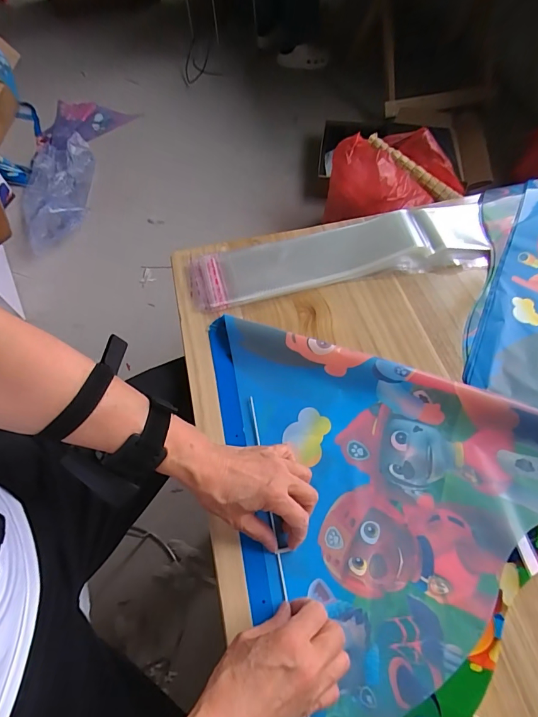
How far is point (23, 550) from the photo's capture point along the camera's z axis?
353 millimetres

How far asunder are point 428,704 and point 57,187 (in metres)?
1.811

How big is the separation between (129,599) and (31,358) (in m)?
0.758

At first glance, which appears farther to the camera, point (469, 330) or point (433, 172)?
point (433, 172)

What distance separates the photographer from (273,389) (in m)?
0.488

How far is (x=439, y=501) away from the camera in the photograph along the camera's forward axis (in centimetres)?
41.4

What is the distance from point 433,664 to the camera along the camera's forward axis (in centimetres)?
34.5

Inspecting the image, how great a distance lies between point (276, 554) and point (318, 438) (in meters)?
0.133

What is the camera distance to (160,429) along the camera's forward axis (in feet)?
1.086

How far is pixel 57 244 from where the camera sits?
1.362m

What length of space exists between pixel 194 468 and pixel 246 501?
5.7 centimetres

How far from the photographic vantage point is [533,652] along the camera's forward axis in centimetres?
34.9

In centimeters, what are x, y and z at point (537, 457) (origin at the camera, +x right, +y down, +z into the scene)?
(29.7, 10.9, 42.7)

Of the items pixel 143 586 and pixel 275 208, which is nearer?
pixel 143 586

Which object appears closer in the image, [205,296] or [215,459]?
[215,459]

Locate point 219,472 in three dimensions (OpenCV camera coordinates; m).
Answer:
(-0.046, 0.105, 0.357)

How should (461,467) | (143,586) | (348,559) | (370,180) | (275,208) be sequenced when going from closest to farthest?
(348,559) < (461,467) < (143,586) < (370,180) < (275,208)

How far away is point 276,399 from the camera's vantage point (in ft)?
1.583

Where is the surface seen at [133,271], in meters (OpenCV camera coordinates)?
(-0.456, -0.294, 1.301)

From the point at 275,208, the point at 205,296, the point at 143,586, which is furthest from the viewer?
the point at 275,208

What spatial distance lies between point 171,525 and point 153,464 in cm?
64.8

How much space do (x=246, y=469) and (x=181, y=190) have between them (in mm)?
1843

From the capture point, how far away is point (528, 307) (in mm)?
521
